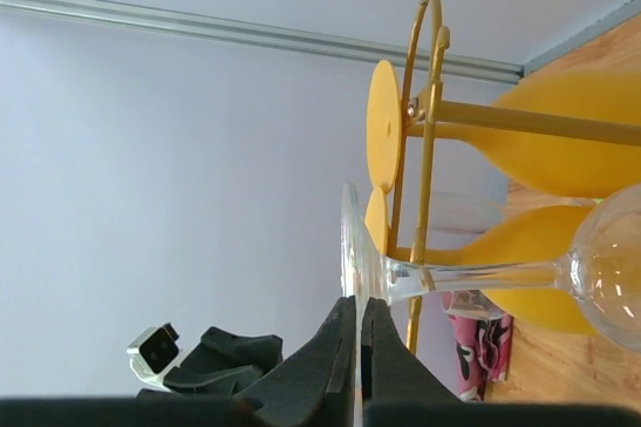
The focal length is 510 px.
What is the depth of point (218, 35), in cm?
88.1
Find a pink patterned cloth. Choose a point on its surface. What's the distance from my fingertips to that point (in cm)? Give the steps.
Where the fingertips would meet: pixel (364, 306), depth ≈ 14.9 cm
Pink patterned cloth: pixel (481, 336), depth ≈ 89.2 cm
Ahead = object depth − fingertip depth = 89.2 − 14.9 = 74.3 cm
Right of the fingertips ≈ 17.7 cm
Down from the fingertips ≈ 15.1 cm
Distance = √(ahead² + right² + down²) = √(74.3² + 17.7² + 15.1²) = 77.9 cm
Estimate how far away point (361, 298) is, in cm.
14.0
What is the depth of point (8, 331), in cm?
87.0
